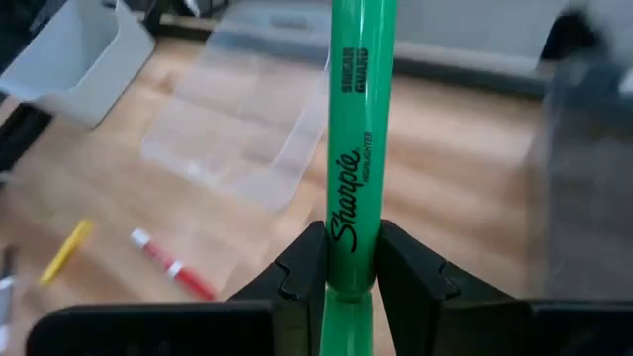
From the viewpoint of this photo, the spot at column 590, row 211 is 9.3 inches away.
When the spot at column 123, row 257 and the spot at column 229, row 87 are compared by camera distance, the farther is the spot at column 229, row 87.
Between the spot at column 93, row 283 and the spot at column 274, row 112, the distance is 11.1 inches.
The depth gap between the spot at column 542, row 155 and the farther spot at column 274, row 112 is 4.6 inches.
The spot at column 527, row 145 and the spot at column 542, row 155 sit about 0.5 inches from each other.
